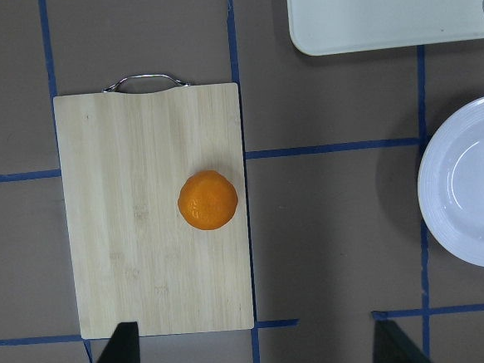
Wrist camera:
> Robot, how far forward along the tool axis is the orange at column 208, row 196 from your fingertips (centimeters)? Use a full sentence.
The orange at column 208, row 196 lies ahead of the gripper tips, along the gripper axis, by 28.9 centimeters.
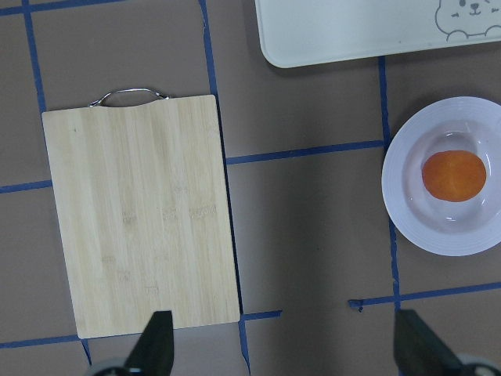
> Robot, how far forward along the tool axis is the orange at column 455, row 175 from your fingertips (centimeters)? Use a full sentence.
The orange at column 455, row 175 lies ahead of the gripper tips, along the gripper axis, by 31.6 centimeters.
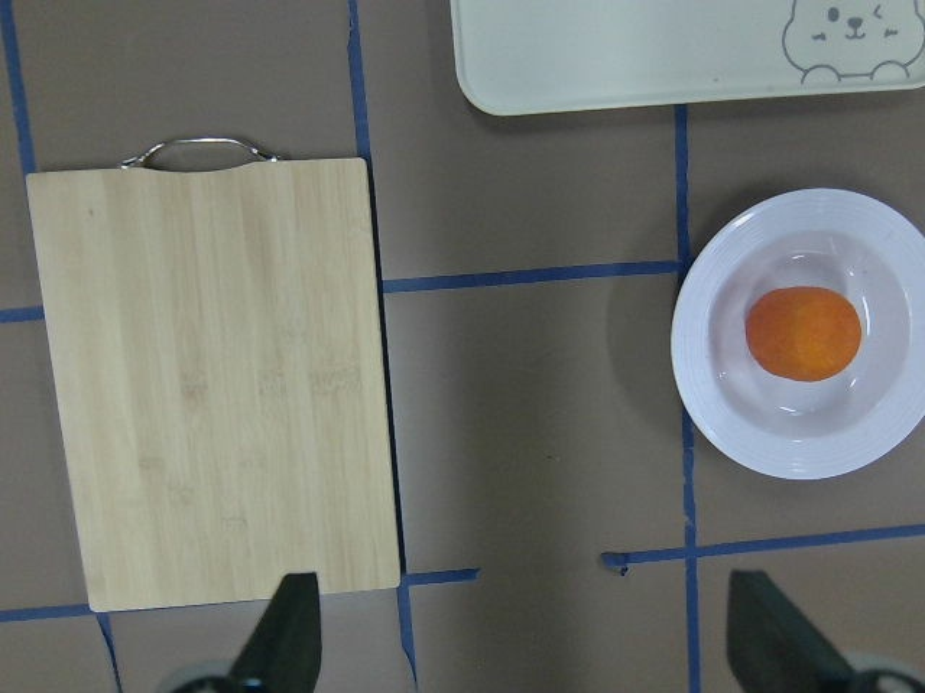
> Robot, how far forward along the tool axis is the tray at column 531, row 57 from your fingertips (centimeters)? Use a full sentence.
The tray at column 531, row 57 lies ahead of the gripper tips, along the gripper axis, by 36.2 centimeters.
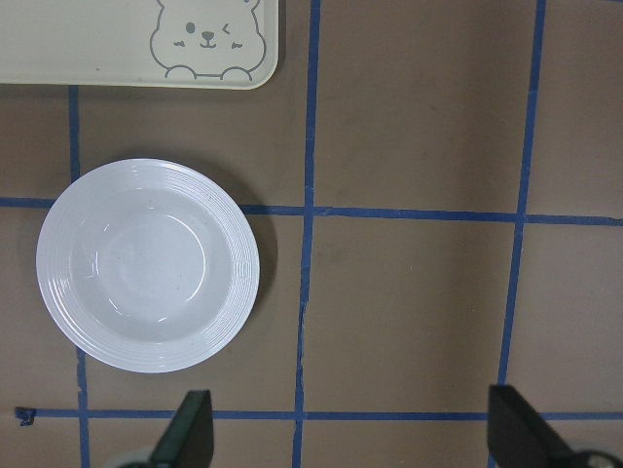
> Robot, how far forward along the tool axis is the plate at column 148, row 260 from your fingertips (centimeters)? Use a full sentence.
The plate at column 148, row 260 lies ahead of the gripper tips, along the gripper axis, by 32.6 centimeters.
